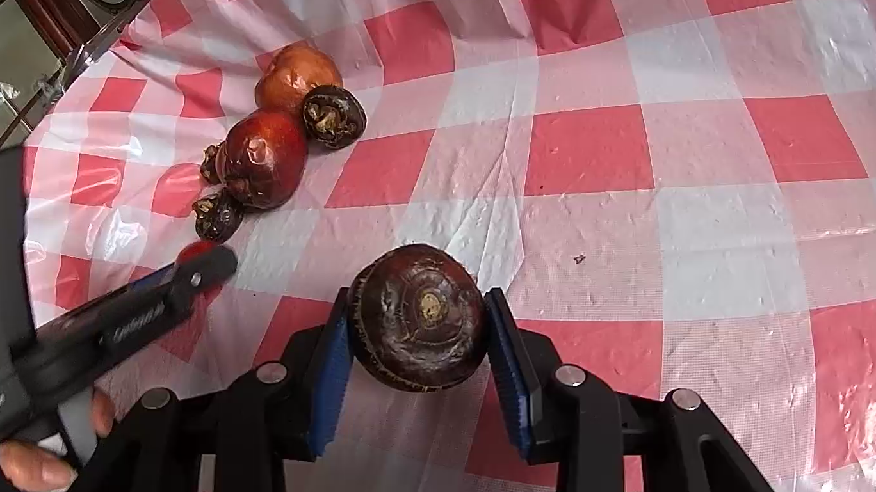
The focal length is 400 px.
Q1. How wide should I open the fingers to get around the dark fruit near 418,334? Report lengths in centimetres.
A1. Approximately 3.8 cm.

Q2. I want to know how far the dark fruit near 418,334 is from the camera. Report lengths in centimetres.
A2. Maybe 10.1 cm.

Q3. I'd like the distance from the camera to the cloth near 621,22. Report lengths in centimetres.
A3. It's about 19.3 cm away.

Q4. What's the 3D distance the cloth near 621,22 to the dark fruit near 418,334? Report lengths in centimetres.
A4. Best guess: 20.7 cm.

